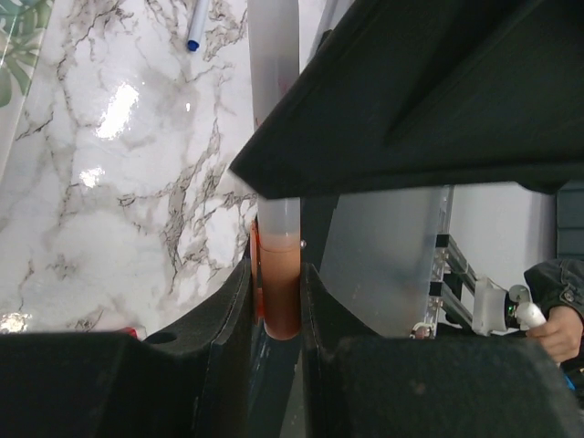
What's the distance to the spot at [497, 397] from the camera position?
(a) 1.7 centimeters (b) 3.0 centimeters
b
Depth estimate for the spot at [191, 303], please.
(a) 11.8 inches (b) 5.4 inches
a
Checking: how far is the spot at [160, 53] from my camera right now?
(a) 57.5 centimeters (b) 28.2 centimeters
b
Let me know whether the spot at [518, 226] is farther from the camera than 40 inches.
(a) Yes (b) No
a
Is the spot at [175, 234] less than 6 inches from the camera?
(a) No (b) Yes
a
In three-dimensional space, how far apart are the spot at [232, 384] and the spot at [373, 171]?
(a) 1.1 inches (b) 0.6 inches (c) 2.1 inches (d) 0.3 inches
c
